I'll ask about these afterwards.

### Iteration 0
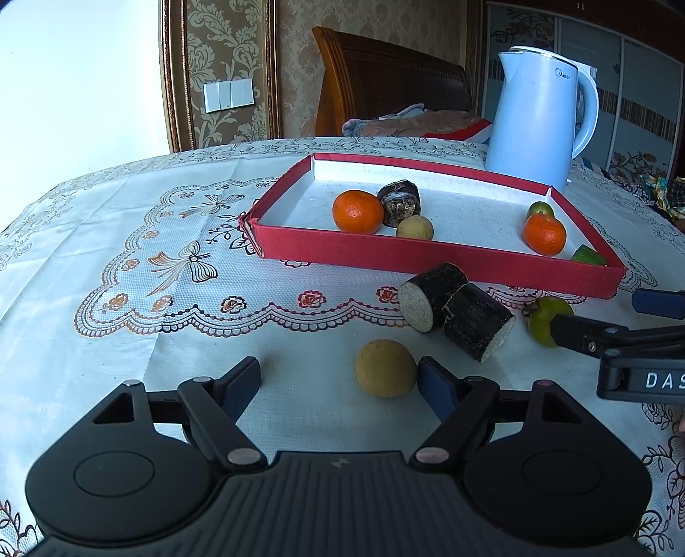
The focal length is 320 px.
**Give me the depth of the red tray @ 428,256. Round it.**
around 22 centimetres

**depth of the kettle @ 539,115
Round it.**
around 36 centimetres


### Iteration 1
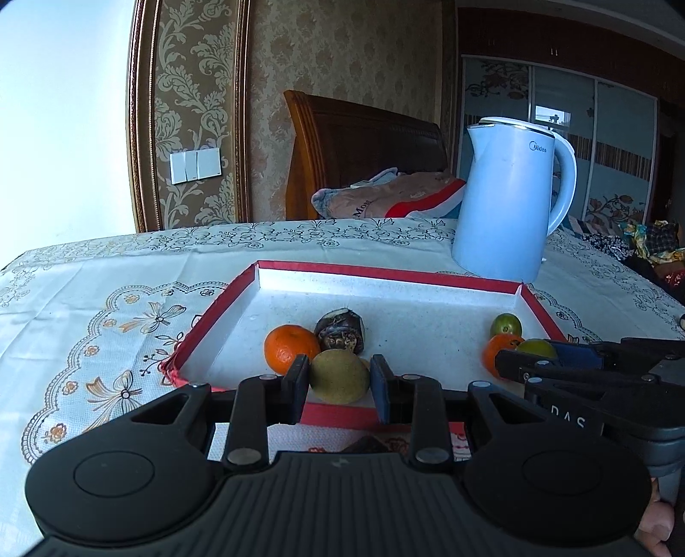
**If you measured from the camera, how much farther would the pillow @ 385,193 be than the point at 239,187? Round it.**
around 25 centimetres

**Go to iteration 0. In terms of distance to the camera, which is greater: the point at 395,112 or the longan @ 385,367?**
the point at 395,112


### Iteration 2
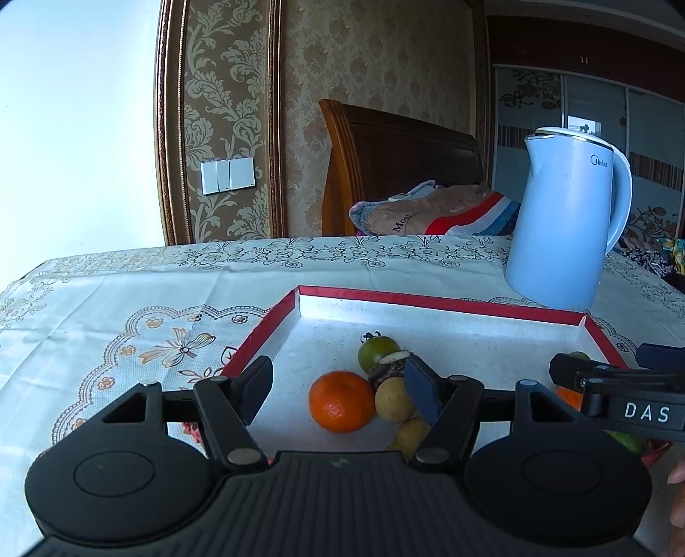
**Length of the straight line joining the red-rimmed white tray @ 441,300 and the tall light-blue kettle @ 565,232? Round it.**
around 21 centimetres

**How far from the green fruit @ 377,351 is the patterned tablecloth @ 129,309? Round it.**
around 31 centimetres

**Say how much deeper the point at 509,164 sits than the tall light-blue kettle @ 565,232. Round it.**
around 273 centimetres

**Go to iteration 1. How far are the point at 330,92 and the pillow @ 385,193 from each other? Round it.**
around 57 centimetres


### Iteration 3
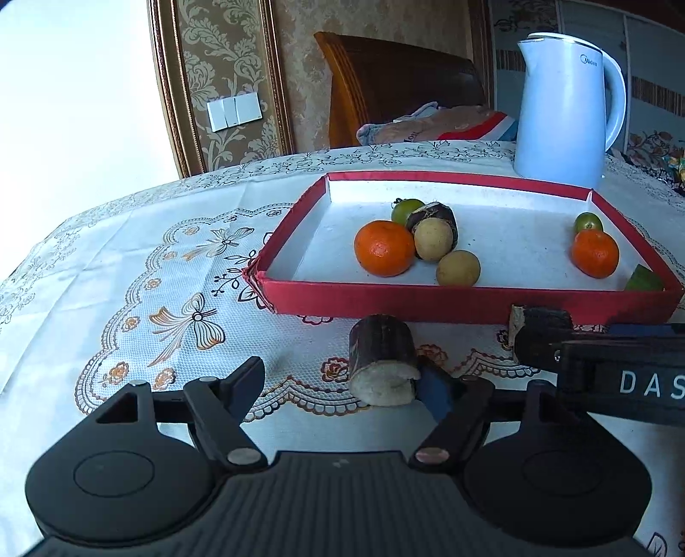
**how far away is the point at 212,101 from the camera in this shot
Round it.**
around 74 centimetres

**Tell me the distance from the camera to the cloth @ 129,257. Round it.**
around 31 centimetres


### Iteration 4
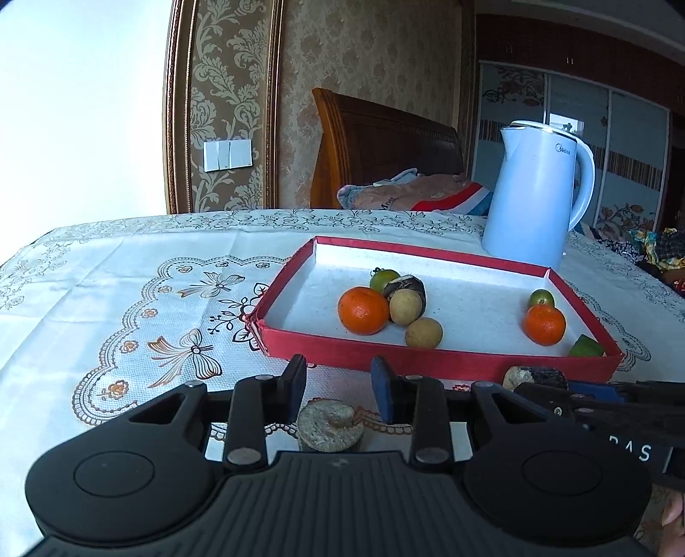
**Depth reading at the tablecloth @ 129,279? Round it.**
around 34 centimetres


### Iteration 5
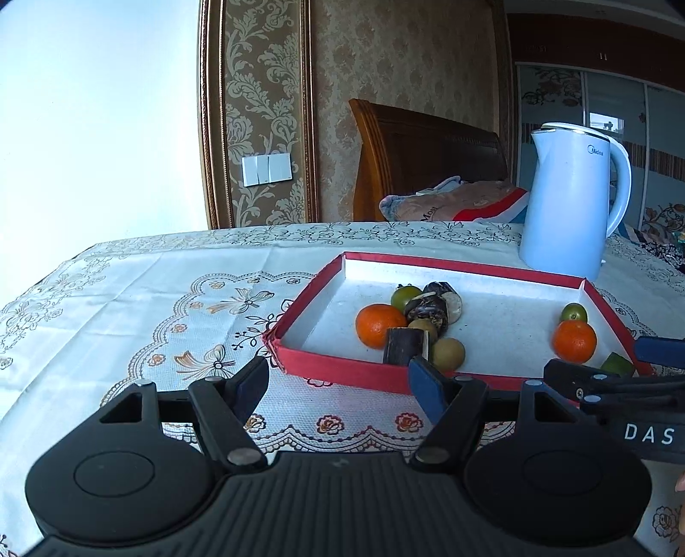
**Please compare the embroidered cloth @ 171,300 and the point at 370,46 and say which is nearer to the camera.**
the embroidered cloth @ 171,300

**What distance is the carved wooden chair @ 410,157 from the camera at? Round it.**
around 134 centimetres

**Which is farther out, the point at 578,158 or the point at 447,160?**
the point at 447,160

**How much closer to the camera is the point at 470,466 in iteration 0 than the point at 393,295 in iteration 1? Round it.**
30 centimetres

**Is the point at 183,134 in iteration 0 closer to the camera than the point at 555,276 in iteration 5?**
no

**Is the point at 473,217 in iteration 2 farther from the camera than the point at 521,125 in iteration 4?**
yes

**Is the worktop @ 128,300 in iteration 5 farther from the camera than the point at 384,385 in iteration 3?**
yes

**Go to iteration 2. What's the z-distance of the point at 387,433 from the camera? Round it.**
around 20 centimetres

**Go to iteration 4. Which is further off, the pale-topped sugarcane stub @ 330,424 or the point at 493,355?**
the point at 493,355

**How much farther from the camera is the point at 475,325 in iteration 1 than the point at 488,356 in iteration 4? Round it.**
11 centimetres

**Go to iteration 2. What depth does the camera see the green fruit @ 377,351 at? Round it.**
around 23 centimetres

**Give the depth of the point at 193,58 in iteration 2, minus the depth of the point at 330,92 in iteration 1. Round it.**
-67 centimetres

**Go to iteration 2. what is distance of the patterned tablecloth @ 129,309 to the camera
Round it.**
around 34 centimetres

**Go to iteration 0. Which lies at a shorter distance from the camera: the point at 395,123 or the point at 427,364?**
the point at 427,364

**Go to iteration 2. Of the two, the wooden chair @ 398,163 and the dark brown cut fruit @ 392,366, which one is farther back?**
the wooden chair

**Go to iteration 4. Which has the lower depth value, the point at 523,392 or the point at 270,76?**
the point at 523,392

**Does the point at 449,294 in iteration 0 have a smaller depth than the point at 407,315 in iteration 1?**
yes

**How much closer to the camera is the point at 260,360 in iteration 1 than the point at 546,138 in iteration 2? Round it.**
5 centimetres

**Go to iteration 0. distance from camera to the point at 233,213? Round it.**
around 32 centimetres

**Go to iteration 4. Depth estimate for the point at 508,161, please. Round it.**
around 43 centimetres

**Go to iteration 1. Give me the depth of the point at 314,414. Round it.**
around 19 centimetres

